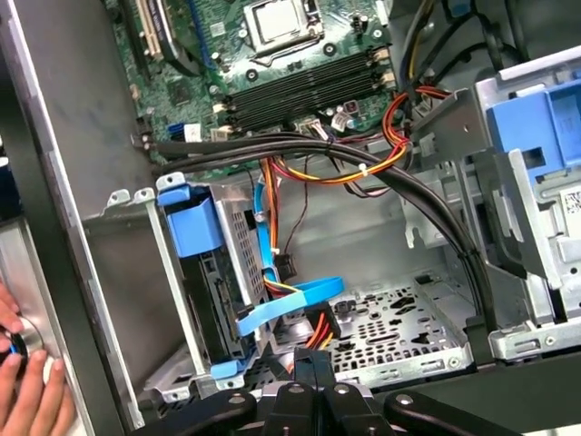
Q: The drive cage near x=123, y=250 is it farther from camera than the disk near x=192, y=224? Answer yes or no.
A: yes
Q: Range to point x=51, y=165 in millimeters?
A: 203
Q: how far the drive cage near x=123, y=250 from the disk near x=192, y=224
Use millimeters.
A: 107
